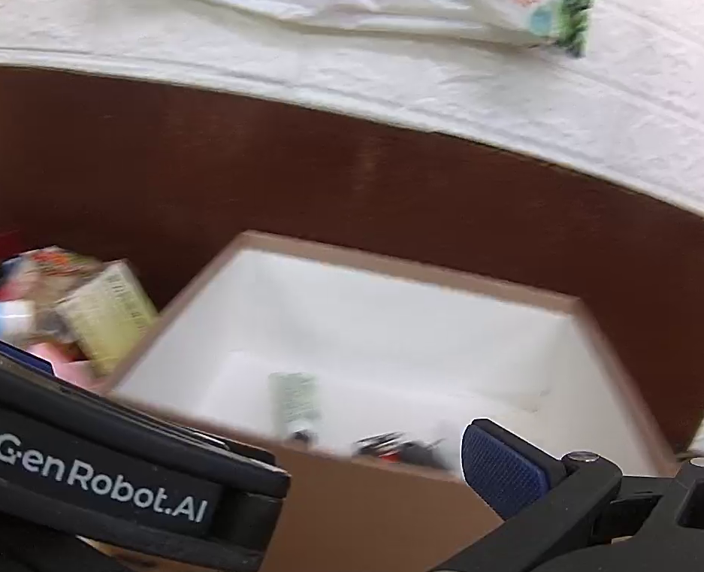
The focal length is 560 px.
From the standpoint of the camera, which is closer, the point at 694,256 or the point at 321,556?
the point at 321,556

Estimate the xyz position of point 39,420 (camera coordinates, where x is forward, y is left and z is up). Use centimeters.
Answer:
(7.0, 4.4, -1.9)

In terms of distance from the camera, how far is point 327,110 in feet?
1.50

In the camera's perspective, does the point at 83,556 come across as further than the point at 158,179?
No

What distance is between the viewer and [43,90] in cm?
46.5

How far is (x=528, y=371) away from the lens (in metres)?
0.50

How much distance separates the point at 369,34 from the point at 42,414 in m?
0.46

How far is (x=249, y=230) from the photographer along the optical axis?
1.613ft

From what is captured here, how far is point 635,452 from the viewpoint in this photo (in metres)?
0.30

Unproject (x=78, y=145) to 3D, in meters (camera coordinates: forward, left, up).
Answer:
(0.479, 0.258, 0.136)

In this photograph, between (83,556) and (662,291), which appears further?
(662,291)

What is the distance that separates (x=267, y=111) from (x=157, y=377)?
0.25 m

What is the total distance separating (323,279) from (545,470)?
0.40 m

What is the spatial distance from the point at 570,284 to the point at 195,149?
0.35 metres

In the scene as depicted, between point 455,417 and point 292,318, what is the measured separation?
6.76 inches

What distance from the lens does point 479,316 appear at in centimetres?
48.5

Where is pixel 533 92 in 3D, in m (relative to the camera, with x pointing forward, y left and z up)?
(0.471, -0.167, 0.173)

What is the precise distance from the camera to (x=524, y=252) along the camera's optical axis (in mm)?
477

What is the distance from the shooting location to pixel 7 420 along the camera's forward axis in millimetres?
67

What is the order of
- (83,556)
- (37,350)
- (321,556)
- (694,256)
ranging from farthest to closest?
(694,256) → (37,350) → (321,556) → (83,556)

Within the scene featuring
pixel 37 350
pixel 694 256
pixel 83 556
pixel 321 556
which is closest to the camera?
pixel 83 556

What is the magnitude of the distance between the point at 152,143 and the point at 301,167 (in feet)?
0.46

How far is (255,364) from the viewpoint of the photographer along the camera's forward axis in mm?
509
